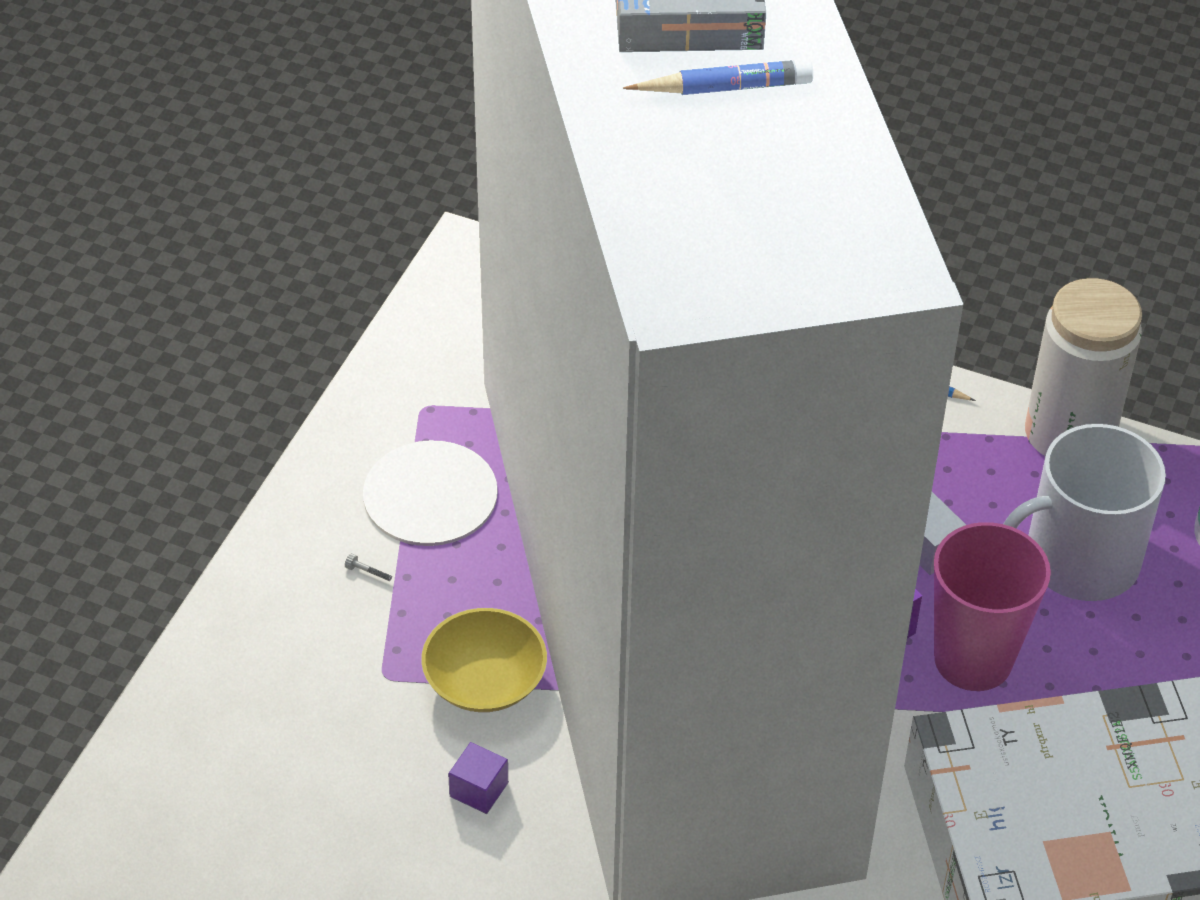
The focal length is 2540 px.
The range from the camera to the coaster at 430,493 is 1.95 meters.
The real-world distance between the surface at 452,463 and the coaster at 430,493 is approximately 0.03 meters.
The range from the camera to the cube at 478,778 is 1.75 meters.
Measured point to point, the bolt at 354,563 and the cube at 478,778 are 0.23 meters apart.
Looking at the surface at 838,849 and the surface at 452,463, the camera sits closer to the surface at 838,849.
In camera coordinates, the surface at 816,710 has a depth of 1.57 meters.
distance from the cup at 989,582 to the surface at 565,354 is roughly 0.45 meters
